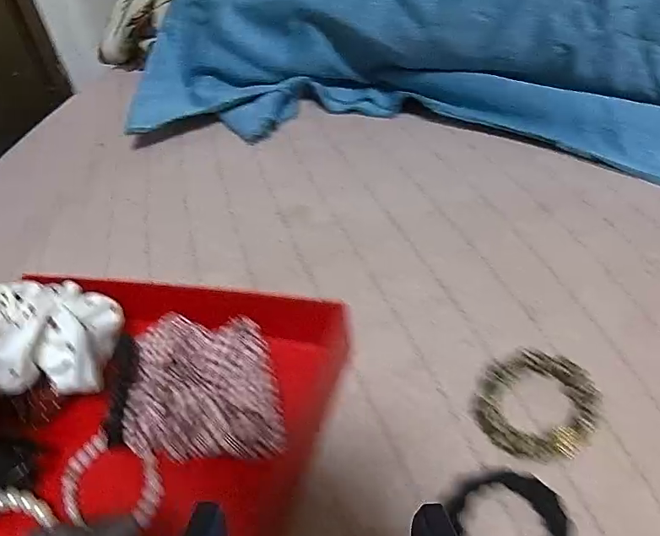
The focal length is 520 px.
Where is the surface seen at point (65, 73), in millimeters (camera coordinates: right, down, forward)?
(-603, -488, 1050)

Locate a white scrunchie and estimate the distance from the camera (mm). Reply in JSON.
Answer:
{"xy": [44, 338], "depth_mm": 229}

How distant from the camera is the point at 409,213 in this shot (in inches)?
13.97

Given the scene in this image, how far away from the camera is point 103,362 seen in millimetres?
249

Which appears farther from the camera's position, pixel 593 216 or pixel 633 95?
pixel 633 95

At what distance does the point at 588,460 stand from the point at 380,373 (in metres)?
0.111

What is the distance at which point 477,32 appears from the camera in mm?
416

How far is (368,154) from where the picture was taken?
0.428 metres

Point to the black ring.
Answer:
(512, 527)

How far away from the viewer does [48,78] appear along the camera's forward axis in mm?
1023

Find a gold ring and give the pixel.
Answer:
(537,414)

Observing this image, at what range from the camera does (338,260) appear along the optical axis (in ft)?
1.070

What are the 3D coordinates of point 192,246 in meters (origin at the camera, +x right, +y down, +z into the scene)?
(-0.098, -0.017, 0.363)

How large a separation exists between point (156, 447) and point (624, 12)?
18.19 inches

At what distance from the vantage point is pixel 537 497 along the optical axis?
18.9cm

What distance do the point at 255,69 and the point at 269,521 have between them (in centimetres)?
46.8

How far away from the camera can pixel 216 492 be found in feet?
0.692

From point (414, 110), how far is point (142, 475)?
0.404 meters

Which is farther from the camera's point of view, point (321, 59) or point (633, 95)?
point (321, 59)

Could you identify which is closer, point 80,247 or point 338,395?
point 338,395
